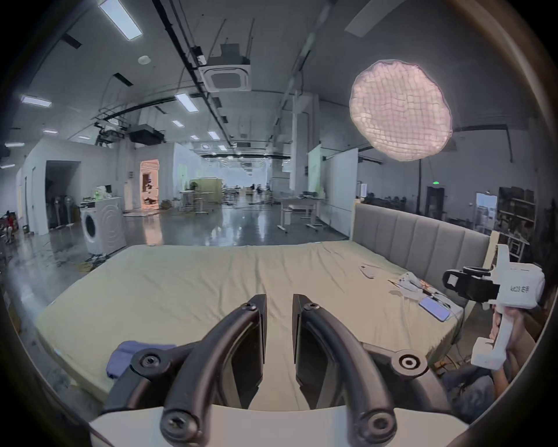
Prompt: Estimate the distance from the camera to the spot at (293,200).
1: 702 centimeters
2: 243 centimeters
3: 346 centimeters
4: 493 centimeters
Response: 3

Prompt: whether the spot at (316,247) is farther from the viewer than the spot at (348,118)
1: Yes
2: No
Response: 2

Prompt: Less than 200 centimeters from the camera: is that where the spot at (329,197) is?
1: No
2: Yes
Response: 1

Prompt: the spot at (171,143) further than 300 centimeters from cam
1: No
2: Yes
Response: 2

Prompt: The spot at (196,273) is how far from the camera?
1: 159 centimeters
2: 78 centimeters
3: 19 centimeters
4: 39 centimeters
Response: 2

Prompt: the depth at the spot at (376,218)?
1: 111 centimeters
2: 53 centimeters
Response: 1

